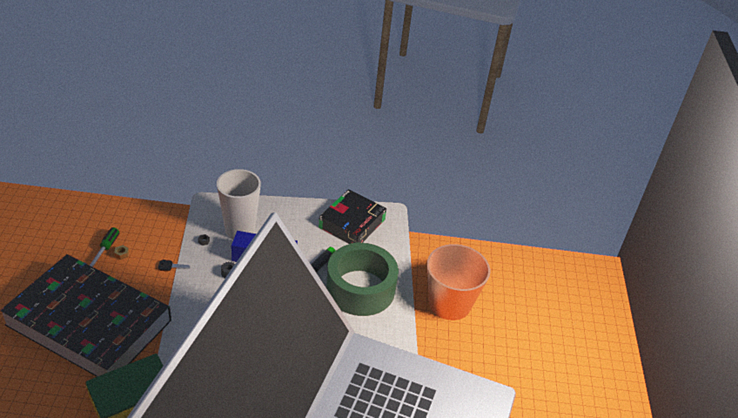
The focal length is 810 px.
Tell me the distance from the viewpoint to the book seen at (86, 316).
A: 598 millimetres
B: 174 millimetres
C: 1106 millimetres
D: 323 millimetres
C
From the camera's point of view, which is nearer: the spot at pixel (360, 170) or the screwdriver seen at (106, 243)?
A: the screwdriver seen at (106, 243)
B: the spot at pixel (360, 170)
A
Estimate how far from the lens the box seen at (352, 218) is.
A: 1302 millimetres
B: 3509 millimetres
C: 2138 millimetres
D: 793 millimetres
A
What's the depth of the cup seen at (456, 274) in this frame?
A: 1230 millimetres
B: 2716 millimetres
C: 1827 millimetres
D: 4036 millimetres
A
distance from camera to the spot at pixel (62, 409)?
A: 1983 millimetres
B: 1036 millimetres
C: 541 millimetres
B
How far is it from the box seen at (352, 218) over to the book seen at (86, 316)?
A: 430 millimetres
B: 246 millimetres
A
